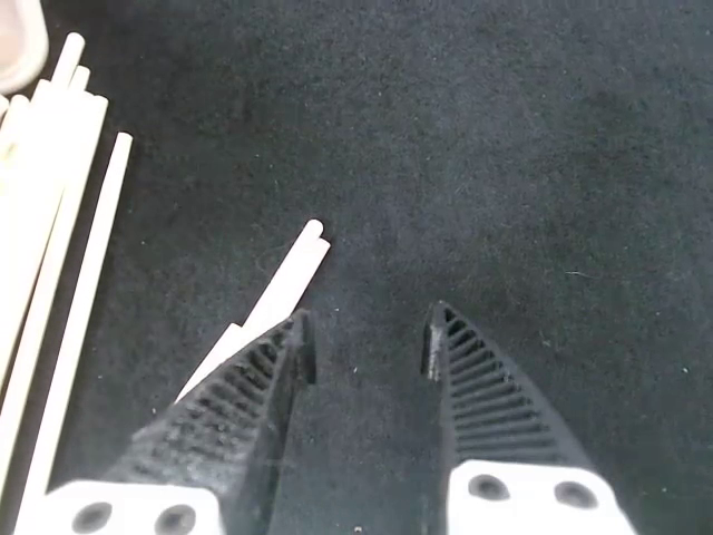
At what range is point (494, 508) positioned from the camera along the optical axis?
0.074m

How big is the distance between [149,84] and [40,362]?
4.01 inches

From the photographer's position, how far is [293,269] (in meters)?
0.167

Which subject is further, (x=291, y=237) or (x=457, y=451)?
(x=291, y=237)

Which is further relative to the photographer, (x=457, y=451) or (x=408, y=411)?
(x=408, y=411)

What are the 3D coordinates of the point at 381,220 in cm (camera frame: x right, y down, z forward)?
(1.0, -1.4, 17.1)

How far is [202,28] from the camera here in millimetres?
186

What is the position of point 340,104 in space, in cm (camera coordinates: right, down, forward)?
(-0.4, -5.5, 17.9)

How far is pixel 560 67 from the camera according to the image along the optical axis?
0.179 meters

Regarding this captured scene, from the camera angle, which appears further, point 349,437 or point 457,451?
point 349,437

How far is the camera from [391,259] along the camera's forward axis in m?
0.168

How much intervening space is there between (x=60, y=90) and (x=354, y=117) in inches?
4.08

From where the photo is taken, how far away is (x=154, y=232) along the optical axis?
0.172 m

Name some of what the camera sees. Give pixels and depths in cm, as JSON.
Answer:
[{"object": "stray chopstick", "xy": [292, 268], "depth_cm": 16.7}]

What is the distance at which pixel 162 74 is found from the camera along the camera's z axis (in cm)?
18.3

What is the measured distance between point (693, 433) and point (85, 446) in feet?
0.618

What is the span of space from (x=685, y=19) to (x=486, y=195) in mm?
100

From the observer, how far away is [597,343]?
0.161m
